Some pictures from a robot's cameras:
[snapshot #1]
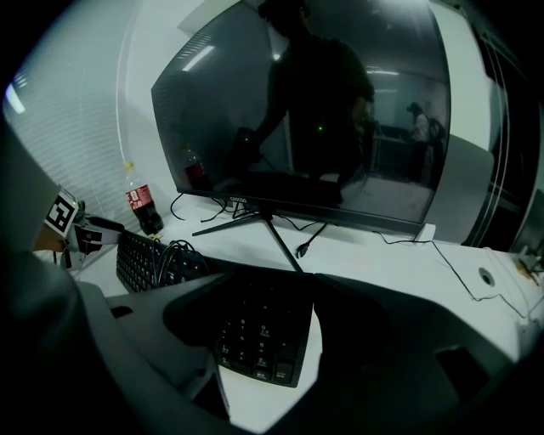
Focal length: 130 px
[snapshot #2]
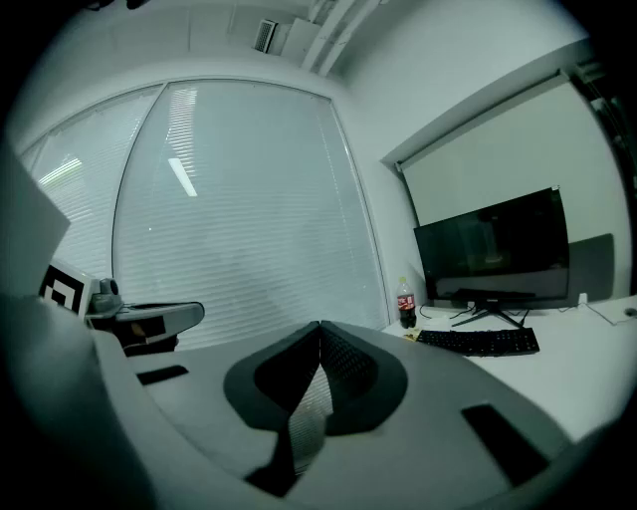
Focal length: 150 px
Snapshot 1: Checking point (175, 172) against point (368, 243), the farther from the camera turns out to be point (175, 172).
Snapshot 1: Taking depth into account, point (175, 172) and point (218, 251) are 28.6cm apart.
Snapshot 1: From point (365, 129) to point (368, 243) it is 24.4cm.
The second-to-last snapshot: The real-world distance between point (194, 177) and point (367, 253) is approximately 44.2cm.
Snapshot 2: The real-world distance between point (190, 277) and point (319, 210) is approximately 61.5cm.
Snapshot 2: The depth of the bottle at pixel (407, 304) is 62.9cm.
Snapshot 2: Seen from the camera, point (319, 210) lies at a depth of 72.3cm.
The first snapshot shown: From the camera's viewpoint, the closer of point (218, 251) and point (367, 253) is point (367, 253).
